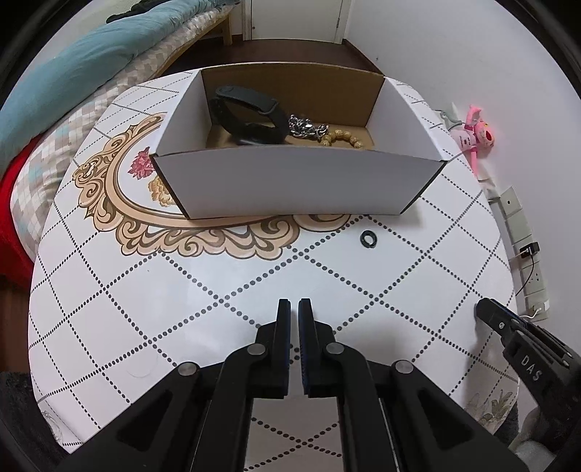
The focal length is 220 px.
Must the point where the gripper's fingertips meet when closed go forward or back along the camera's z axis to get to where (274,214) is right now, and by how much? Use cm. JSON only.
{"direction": "forward", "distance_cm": 3.3}

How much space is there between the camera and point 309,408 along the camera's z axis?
0.383 feet

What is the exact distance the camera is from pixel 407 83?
857 millimetres

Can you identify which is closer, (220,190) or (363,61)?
(220,190)

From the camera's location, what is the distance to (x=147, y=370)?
0.114 meters

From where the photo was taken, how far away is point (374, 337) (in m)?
0.138

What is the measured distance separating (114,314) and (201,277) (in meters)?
0.083

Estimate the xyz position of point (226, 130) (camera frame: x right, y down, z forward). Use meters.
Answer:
(-0.060, -0.106, 0.178)

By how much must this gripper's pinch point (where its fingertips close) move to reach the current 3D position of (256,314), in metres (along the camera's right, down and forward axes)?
(-0.023, 0.009, 0.008)

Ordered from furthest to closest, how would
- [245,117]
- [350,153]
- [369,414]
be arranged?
[245,117]
[350,153]
[369,414]

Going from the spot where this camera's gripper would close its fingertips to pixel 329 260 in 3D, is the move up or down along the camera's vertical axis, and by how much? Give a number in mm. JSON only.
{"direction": "up", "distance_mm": 25}

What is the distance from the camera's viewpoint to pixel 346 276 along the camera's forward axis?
0.153 m

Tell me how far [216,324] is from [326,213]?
0.113 metres

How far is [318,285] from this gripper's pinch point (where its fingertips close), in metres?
0.027

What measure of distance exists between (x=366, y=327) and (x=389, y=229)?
0.081 m

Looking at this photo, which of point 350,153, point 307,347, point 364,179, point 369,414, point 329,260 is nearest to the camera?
point 369,414

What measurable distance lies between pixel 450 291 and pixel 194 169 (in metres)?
0.212

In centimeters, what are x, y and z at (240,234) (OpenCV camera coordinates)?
(-3.8, -0.9, 15.8)

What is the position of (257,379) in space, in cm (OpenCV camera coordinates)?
(-1.1, 4.3, 6.2)

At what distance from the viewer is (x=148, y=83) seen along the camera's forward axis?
9.91 inches

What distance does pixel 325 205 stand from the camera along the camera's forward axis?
6.19 inches

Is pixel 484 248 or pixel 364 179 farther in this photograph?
pixel 484 248

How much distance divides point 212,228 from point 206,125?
108 mm

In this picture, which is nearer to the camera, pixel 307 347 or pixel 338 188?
pixel 307 347

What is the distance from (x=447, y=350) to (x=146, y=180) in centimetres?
30.5

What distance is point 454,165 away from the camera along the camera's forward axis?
0.216m

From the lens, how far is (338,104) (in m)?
0.188
